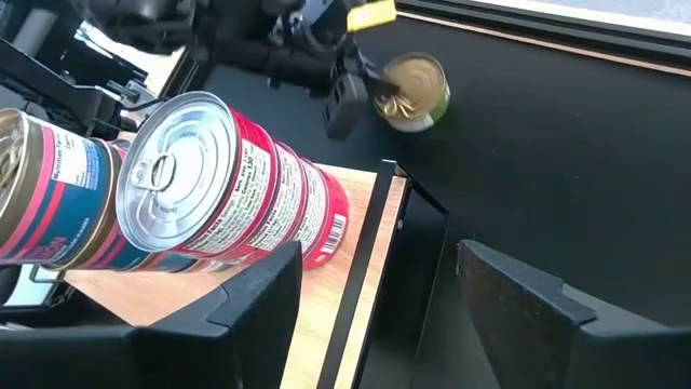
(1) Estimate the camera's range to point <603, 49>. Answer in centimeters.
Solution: ~35.0 cm
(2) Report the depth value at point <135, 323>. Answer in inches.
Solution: ~13.3 in
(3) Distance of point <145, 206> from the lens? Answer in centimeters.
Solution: ~18.1 cm
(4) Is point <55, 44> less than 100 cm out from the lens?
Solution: Yes
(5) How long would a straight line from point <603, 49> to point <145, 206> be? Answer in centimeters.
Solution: ~42.6 cm
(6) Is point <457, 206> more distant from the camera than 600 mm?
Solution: No
